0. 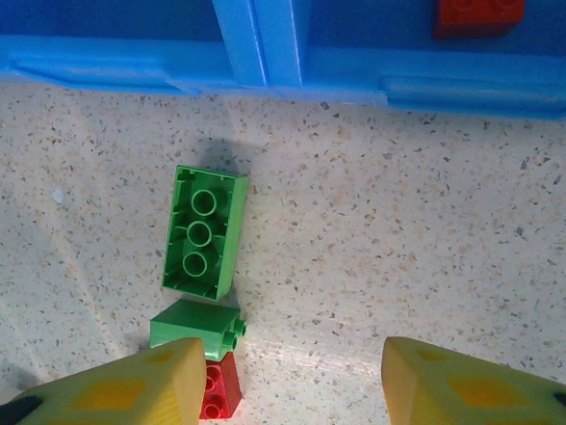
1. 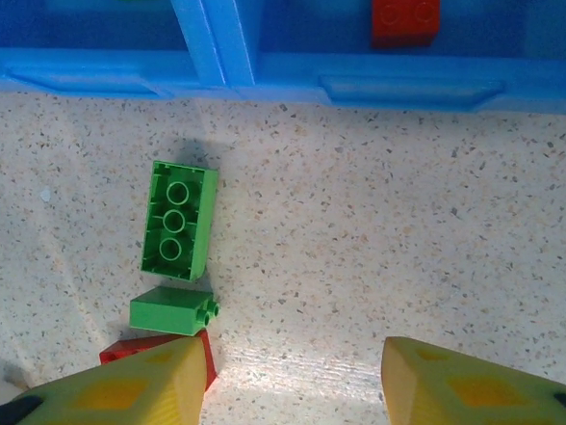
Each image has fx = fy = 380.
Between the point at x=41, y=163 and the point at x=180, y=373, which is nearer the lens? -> The point at x=180, y=373.
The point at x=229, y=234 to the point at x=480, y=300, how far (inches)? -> 5.8 in.
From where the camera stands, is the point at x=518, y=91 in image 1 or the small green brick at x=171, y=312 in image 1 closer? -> The point at x=518, y=91 in image 1.
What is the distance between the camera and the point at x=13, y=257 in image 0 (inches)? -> 9.4 in.
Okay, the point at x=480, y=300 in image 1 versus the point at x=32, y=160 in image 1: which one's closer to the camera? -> The point at x=480, y=300 in image 1.
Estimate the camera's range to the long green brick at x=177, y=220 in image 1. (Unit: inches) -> 8.6 in.
